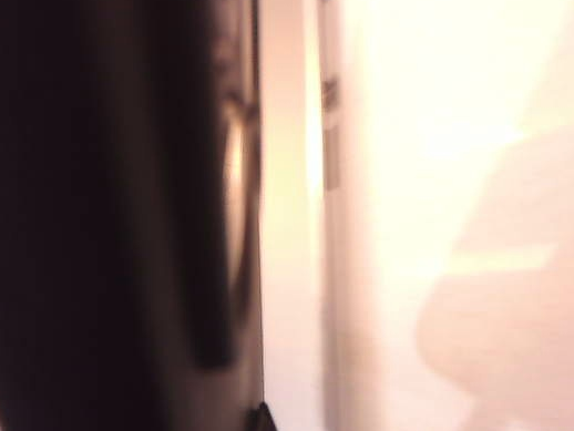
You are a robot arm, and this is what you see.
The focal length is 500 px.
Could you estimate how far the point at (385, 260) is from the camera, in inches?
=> ~7.6 in.
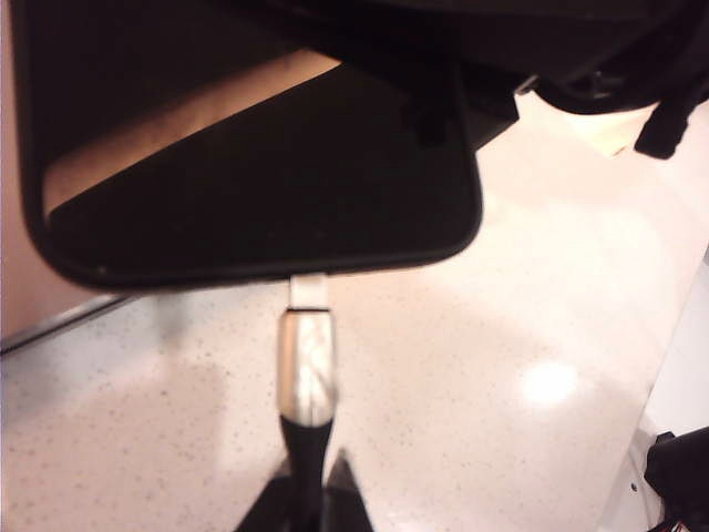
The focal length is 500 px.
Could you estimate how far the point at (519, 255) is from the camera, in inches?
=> ~13.2 in.
